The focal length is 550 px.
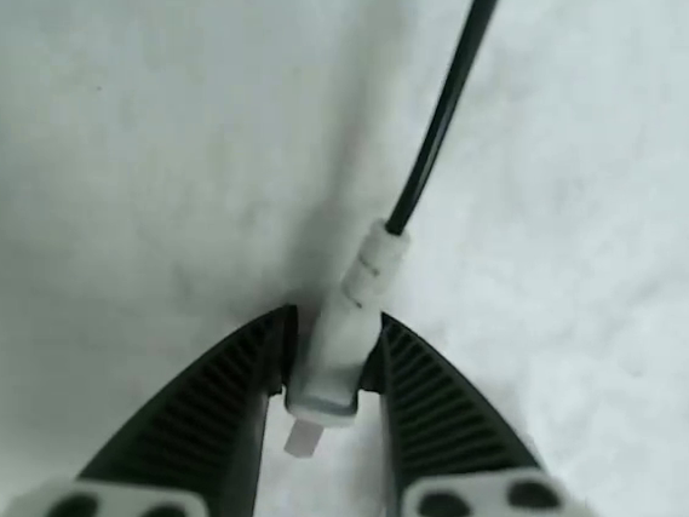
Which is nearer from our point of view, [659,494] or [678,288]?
[678,288]

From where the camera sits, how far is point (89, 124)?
12.0 cm

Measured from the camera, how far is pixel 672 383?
14.0 cm

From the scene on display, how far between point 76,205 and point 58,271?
0.063ft

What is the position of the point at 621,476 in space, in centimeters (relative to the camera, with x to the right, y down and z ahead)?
(7.6, 6.0, 15.4)

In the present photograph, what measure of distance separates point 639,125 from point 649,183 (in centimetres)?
1.3

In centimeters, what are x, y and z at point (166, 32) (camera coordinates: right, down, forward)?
(-3.6, -4.6, 11.1)

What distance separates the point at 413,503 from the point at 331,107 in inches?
3.05

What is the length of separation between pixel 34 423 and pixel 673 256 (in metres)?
0.171

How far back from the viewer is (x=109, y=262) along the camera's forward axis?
0.134m

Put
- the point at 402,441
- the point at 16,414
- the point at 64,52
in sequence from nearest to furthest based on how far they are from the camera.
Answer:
the point at 402,441 < the point at 64,52 < the point at 16,414

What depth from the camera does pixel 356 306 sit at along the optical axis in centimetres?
11.6

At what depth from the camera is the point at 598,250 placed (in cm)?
12.5

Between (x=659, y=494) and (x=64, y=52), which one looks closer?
(x=64, y=52)

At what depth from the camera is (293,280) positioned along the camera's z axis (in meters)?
0.134

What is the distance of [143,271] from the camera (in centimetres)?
13.4

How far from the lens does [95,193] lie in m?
0.126

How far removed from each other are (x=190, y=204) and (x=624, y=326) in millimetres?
106

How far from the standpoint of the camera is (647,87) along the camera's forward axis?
0.110m

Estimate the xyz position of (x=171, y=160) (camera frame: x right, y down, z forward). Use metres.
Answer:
(-0.039, -0.022, 0.122)

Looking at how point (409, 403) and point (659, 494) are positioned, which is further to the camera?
point (659, 494)

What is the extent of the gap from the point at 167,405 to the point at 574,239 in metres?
0.092

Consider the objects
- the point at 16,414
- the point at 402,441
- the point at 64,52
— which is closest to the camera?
the point at 402,441
